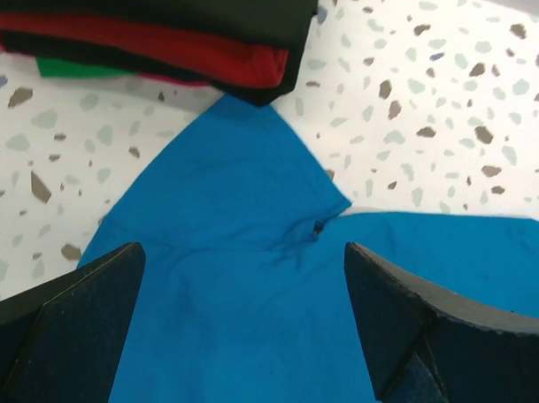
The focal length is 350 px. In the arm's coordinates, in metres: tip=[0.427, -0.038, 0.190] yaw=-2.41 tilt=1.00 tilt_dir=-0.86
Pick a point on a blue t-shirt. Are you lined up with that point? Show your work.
Blue t-shirt: at (242, 319)
Spot straight below the gripper: (242, 249)
Gap right in the image ≈ 0.001 m
Gap up in the image ≈ -0.064 m
Image right, in the arm's axes = (cos(yaw), sin(yaw)) = (cos(-2.41), sin(-2.41)) = (-0.744, -0.668)
Image up, in the arm's axes = (-sin(yaw), cos(yaw)) = (0.668, -0.744)
Move = gap right · image right + gap up · image up = 0.001 · (-0.744, -0.668) + (-0.064) · (0.668, -0.744) = (-0.043, 0.047) m
Target = tip + move = (0.427, -0.038) + (-0.043, 0.047) = (0.384, 0.009) m
Length of the move = √((-0.043)² + 0.047²) = 0.064 m
Lined up (within 0.02 m)? 0.064 ≥ 0.02, so no
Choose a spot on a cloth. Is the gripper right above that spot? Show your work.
Cloth: at (227, 60)
Spot straight below the gripper: (242, 249)
Gap right in the image ≈ -0.012 m
Gap up in the image ≈ 0.125 m
Image right, in the arm's axes = (cos(yaw), sin(yaw)) = (cos(-2.41), sin(-2.41)) = (-0.744, -0.668)
Image up, in the arm's axes = (-sin(yaw), cos(yaw)) = (0.668, -0.744)
Move = gap right · image right + gap up · image up = -0.012 · (-0.744, -0.668) + 0.125 · (0.668, -0.744) = (0.092, -0.085) m
Target = tip + move = (0.427, -0.038) + (0.092, -0.085) = (0.519, -0.123) m
Length of the move = √(0.092² + (-0.085)²) = 0.125 m
Lined up (within 0.02 m)? 0.125 ≥ 0.02, so no
